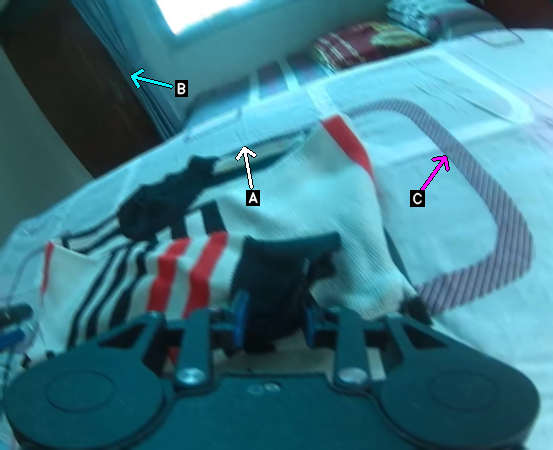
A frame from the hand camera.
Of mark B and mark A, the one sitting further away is mark B.
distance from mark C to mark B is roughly 194 cm
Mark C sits 20 cm from the camera.
